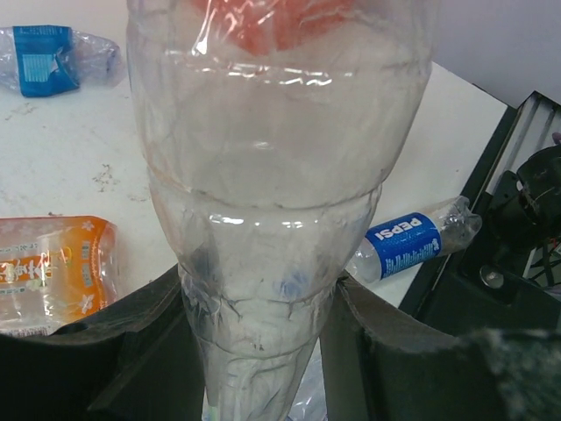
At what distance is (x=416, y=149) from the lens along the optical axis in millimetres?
540

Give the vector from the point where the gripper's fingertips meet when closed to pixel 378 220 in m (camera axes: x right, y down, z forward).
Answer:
(0.127, -0.006, 0.319)

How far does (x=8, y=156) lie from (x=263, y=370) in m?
0.445

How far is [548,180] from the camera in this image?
0.379m

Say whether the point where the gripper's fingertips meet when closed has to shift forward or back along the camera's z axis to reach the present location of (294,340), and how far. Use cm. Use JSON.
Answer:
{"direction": "back", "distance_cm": 4.1}

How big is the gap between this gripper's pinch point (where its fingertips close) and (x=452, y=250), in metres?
0.339

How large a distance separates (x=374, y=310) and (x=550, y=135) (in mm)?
676

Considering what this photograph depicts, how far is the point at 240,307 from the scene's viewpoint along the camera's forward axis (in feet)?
0.323

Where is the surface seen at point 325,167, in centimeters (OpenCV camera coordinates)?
(1.0, -0.9, 8.5)

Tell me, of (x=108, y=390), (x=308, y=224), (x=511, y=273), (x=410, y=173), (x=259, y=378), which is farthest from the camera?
(x=410, y=173)

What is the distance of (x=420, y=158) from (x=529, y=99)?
274 mm

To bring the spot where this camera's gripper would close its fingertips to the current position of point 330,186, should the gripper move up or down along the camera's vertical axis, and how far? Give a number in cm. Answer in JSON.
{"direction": "up", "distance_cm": 2.4}

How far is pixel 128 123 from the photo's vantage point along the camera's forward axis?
473 millimetres

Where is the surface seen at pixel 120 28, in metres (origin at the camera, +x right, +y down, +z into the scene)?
(-0.235, -0.267, 0.553)

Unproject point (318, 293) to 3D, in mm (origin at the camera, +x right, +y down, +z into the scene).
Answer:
(10, 22, 103)

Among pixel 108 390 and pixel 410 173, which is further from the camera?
pixel 410 173

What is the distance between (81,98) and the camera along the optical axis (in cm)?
47.8

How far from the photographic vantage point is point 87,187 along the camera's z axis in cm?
42.0

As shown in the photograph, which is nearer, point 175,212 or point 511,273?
point 175,212

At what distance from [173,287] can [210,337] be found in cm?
1.9

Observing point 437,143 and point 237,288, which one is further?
point 437,143

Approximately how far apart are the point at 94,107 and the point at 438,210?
1.424ft

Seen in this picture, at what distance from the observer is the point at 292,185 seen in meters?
0.086

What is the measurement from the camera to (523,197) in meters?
0.428

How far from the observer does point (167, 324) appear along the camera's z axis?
3.41 inches

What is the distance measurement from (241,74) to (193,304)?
0.063m

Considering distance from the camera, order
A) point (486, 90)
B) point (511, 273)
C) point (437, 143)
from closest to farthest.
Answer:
1. point (511, 273)
2. point (437, 143)
3. point (486, 90)
